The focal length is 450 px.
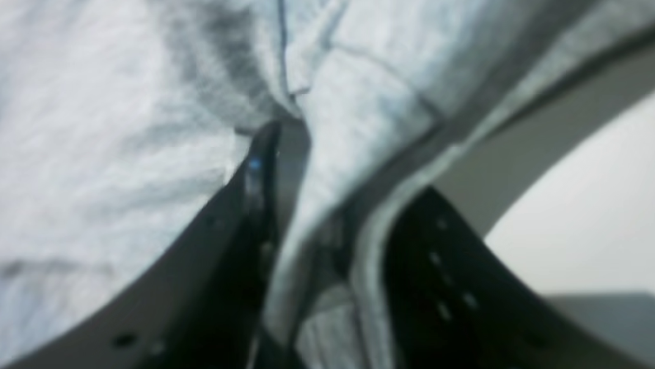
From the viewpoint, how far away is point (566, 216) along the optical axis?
0.094 metres

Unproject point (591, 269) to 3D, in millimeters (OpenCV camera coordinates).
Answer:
(55, 18, 91)

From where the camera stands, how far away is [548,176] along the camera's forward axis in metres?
0.097

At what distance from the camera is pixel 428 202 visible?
0.088 metres

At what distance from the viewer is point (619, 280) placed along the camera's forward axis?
0.291 ft

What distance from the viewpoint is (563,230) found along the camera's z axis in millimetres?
94

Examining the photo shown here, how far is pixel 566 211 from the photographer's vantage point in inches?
3.72

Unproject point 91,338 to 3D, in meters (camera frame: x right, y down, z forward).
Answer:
(-0.030, 0.020, 0.060)

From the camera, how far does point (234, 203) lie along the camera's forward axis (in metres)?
0.089

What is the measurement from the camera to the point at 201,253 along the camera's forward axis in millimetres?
77

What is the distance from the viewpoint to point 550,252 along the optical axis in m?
0.096

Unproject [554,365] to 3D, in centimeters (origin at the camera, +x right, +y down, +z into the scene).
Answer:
(2.7, 2.1, 5.2)
